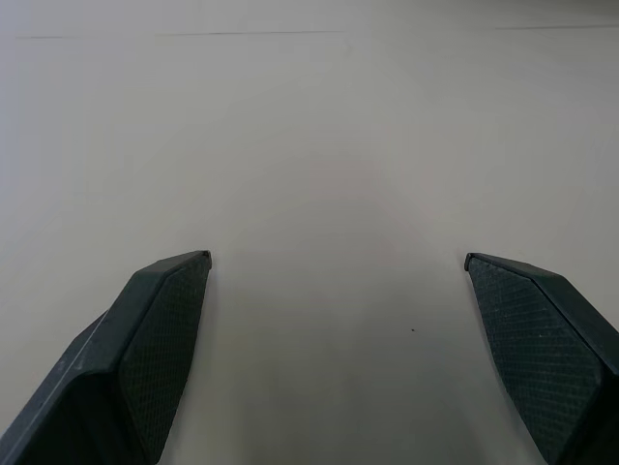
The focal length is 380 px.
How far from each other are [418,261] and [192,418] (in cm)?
6.9

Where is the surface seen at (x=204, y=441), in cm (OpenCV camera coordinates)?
(-2.2, 4.3, 7.9)

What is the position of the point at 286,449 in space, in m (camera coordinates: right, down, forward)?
(-0.005, 0.045, 0.078)

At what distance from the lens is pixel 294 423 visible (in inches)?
3.20

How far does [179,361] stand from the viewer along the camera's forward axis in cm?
7.6

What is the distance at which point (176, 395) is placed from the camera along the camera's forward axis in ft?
0.242

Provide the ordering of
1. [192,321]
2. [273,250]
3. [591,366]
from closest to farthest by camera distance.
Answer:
[591,366] → [192,321] → [273,250]

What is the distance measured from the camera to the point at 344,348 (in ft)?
0.302

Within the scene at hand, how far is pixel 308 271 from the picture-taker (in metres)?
0.105

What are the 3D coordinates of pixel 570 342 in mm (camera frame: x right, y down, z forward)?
(43, 18, 62)

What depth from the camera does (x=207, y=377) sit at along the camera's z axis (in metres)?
0.087

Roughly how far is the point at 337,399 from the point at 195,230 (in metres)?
0.062

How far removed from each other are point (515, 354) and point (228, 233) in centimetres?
7.8

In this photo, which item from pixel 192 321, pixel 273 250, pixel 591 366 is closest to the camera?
pixel 591 366

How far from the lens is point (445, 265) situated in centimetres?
10.6

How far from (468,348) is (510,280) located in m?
0.022

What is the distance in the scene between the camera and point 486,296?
0.088m

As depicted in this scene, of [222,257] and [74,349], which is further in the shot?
[222,257]

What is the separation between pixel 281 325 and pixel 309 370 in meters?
0.013

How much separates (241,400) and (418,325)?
0.047 meters

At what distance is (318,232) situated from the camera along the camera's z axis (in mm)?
114

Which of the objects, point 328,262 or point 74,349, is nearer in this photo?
point 74,349
